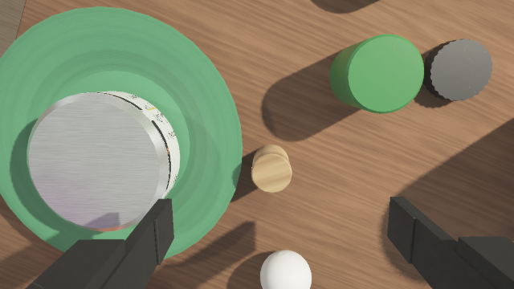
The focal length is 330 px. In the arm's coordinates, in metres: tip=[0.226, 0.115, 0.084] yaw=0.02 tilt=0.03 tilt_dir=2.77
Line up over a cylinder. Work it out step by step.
Cylinder: pixel (271, 168)
Where the gripper would land: (277, 188)
Error right in the picture ≈ -0.004 m
Error up in the picture ≈ 0.012 m
Picture right, in the arm's axes = (cos(yaw), sin(yaw)) = (cos(0.02), sin(0.02)) = (1.000, 0.020)
Picture up, in the arm's axes = (-sin(yaw), cos(yaw)) = (-0.020, 1.000)
Move = error right · picture right + error up · picture up = -0.004 · (1.000, 0.020) + 0.012 · (-0.020, 1.000) = (-0.004, 0.012) m
Target = tip + move = (0.226, 0.115) + (-0.004, 0.012) = (0.222, 0.127) m
Length of the move = √((-0.004)² + 0.012²) = 0.013 m
Lined up already (within 0.02 m)? 0.013 < 0.02, so yes
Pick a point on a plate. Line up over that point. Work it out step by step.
Plate: pixel (132, 69)
Where the gripper would land: (277, 188)
Error right in the picture ≈ -0.093 m
Error up in the picture ≈ 0.073 m
Picture right, in the arm's axes = (cos(yaw), sin(yaw)) = (cos(0.02), sin(0.02)) = (1.000, 0.020)
Picture up, in the arm's axes = (-sin(yaw), cos(yaw)) = (-0.020, 1.000)
Move = error right · picture right + error up · picture up = -0.093 · (1.000, 0.020) + 0.073 · (-0.020, 1.000) = (-0.094, 0.071) m
Target = tip + move = (0.226, 0.115) + (-0.094, 0.071) = (0.132, 0.186) m
Length of the move = √((-0.094)² + 0.071²) = 0.118 m
Lined up already (within 0.02 m)? 0.118 ≥ 0.02, so no
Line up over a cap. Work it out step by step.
Cap: pixel (457, 70)
Where the gripper would land: (277, 188)
Error right in the picture ≈ 0.111 m
Error up in the picture ≈ 0.070 m
Picture right, in the arm's axes = (cos(yaw), sin(yaw)) = (cos(0.02), sin(0.02)) = (1.000, 0.020)
Picture up, in the arm's axes = (-sin(yaw), cos(yaw)) = (-0.020, 1.000)
Move = error right · picture right + error up · picture up = 0.111 · (1.000, 0.020) + 0.070 · (-0.020, 1.000) = (0.110, 0.072) m
Target = tip + move = (0.226, 0.115) + (0.110, 0.072) = (0.336, 0.187) m
Length of the move = √(0.110² + 0.072²) = 0.131 m
Lined up already (within 0.02 m)? 0.131 ≥ 0.02, so no
